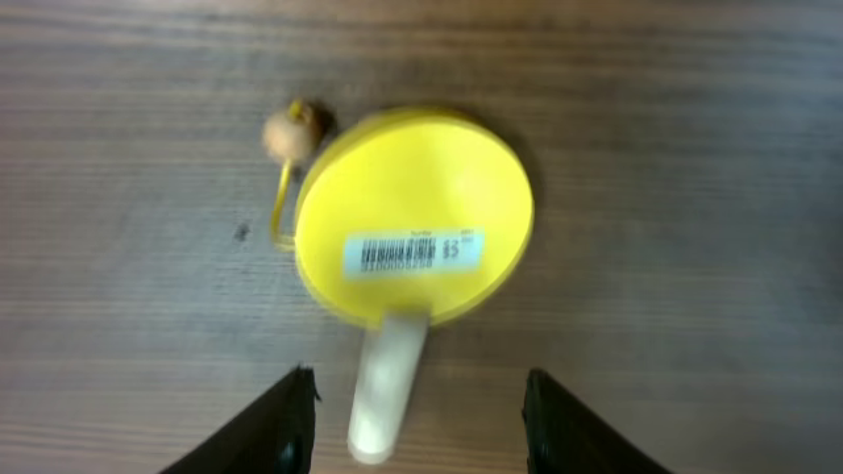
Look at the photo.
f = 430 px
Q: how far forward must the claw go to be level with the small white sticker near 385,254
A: 0.9 centimeters
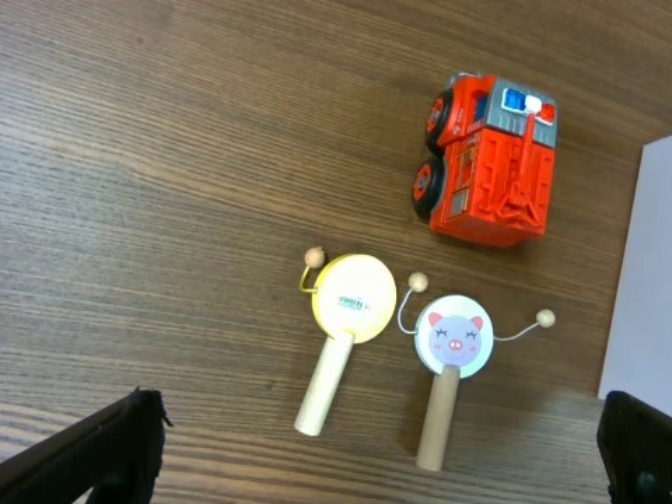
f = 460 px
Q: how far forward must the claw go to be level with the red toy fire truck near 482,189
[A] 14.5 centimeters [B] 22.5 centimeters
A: A
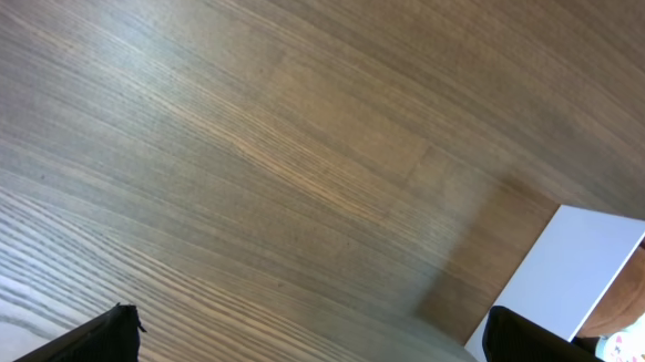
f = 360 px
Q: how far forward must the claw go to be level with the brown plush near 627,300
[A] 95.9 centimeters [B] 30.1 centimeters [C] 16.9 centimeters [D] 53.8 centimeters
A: C
